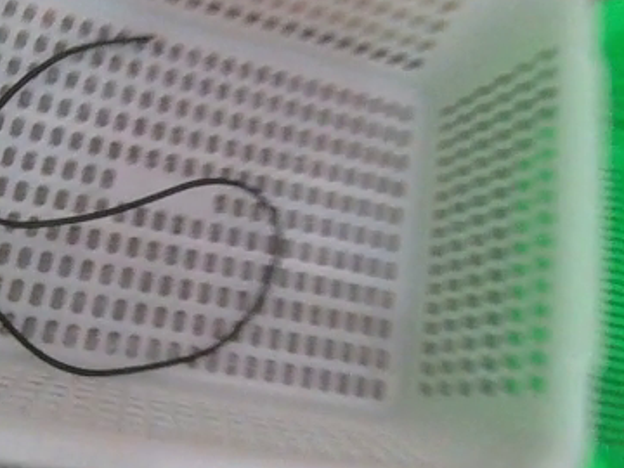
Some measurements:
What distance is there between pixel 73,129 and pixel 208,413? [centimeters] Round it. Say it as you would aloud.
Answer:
sixteen centimetres
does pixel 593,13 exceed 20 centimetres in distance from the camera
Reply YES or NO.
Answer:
YES
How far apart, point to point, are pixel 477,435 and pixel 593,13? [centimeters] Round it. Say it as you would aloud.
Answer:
twenty centimetres
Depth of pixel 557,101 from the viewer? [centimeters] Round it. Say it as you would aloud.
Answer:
thirty-one centimetres
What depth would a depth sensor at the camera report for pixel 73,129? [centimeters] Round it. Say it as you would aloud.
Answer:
thirty-four centimetres
